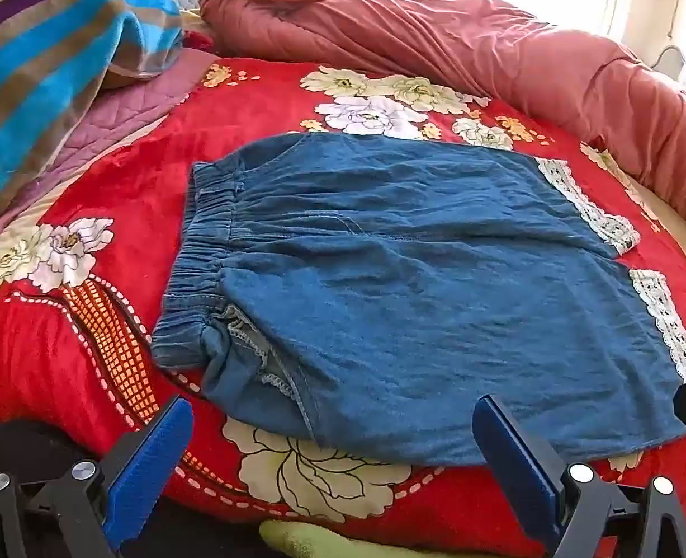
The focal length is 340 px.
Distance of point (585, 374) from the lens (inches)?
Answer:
Approximately 7.8 in.
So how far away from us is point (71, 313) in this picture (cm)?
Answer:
Approximately 18.8 cm.
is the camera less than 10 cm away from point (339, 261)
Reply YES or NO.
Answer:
NO.
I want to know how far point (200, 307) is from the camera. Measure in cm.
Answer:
Approximately 18.4 cm.
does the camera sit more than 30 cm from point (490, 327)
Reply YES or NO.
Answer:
NO.
